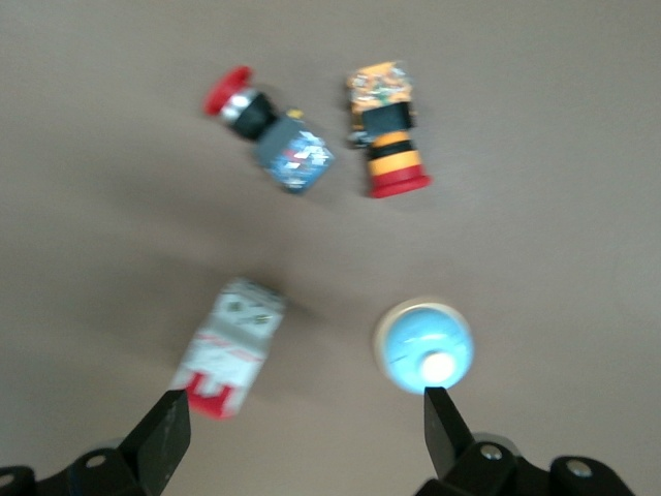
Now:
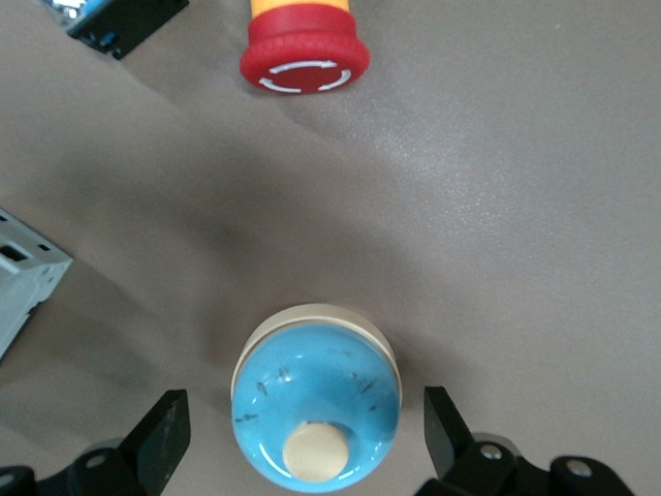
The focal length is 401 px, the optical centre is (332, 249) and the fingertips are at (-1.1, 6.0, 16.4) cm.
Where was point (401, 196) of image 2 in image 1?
[455, 236]
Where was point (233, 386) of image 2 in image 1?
[382, 345]
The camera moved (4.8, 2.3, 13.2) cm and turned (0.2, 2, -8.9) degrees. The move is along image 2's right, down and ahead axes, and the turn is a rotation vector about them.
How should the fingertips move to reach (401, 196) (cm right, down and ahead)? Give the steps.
Same point in image 1: (455, 236)
Lens distortion: small
With the camera's turn undone = (455, 236) rotated by (-0.2, -2, 8.9) degrees = (440, 255)
Disparity in y = 255 − 196 = 59 px
Pixels from centre = 255 − 249 = 6 px
Depth = (focal length × move down − pixels from centre × move ahead) / disparity = (401 × 2.3 − 6 × 13.2) / 59 = (922.3 − 79.2) / 59 = 843.1 / 59 = 14.3 cm
Right of the camera = (x − centre x) × depth / focal length = (401 − 332) × 14.3 / 401 = 2.5 cm
Down from the camera = (y − centre y) × depth / focal length = (196 − 249) × 14.3 / 401 = -1.9 cm
From the fingertips = (right, down, depth) − fingertips = (2.5, -1.9, 14.3) − (-1.1, 6.0, 16.4) = (3.6, -7.9, -2.1) cm
Would the fingertips close on that exact spot? no
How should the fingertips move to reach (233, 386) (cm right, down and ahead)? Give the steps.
Same point in image 1: (382, 345)
Lens distortion: small
With the camera's turn undone = (382, 345) rotated by (-0.2, -2, 8.9) degrees = (352, 352)
Disparity in x = 352 − 233 = 119 px
Pixels from centre = 352 − 332 = 20 px
Depth = (focal length × move right − pixels from centre × move ahead) / disparity = (401 × 4.8 − 20 × 13.2) / 119 = (1924.8 − 264) / 119 = 1660.8 / 119 = 14.0 cm
Right of the camera = (x − centre x) × depth / focal length = (233 − 332) × 14.0 / 401 = -3.5 cm
Down from the camera = (y − centre y) × depth / focal length = (386 − 249) × 14.0 / 401 = 4.8 cm
From the fingertips = (right, down, depth) − fingertips = (-3.5, 4.8, 14.0) − (-1.1, 6.0, 16.4) = (-2.4, -1.2, -2.4) cm
Would the fingertips close on that exact spot? maybe
